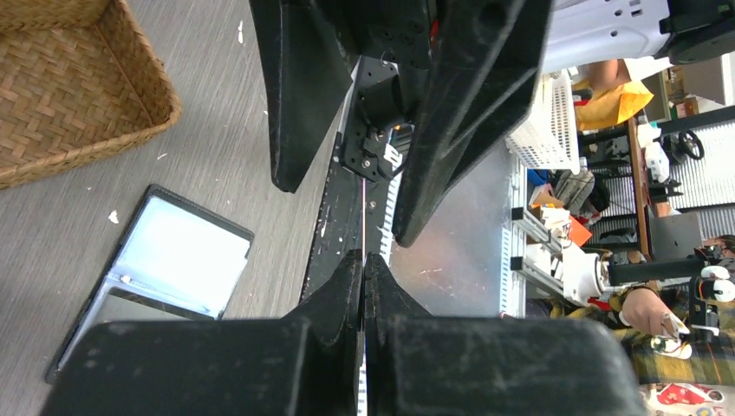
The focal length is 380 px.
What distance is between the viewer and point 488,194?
773 mm

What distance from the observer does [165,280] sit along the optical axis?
1.003 feet

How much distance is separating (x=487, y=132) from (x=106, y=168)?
0.29 m

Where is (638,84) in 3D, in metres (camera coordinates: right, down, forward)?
(1.097, -0.504, 1.499)

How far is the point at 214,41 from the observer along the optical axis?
0.38 metres

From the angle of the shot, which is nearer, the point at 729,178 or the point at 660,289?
the point at 660,289

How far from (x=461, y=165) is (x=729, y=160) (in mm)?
4251

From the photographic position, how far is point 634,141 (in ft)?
8.48

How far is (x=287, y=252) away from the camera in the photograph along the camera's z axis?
40.7 centimetres

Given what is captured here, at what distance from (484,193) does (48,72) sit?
68.4 centimetres

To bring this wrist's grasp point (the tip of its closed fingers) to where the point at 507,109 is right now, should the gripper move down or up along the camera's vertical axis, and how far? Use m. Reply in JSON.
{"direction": "up", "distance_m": 0.058}

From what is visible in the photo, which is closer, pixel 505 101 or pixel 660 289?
pixel 505 101

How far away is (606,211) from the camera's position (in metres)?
3.12

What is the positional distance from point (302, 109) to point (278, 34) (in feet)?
0.10

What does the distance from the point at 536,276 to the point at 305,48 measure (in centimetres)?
83.0

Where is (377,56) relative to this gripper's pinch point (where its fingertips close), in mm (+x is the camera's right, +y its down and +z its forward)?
(8, -89, 24)

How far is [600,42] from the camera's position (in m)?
0.36

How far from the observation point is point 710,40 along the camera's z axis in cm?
32.3

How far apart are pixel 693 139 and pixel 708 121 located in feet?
0.70

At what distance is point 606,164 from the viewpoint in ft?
10.24

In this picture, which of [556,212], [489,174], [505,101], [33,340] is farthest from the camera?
[556,212]

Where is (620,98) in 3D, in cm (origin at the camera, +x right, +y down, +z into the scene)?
(101.2, -44.4, 148.5)

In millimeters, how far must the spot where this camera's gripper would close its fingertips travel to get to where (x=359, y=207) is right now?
345

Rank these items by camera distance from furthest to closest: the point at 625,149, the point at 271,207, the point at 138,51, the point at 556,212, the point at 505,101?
1. the point at 625,149
2. the point at 556,212
3. the point at 271,207
4. the point at 138,51
5. the point at 505,101

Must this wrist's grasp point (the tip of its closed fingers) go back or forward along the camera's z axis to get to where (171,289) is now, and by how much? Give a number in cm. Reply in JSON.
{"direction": "forward", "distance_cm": 15.8}

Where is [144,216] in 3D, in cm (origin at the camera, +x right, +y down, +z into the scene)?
(-18.2, 0.6, 30.3)
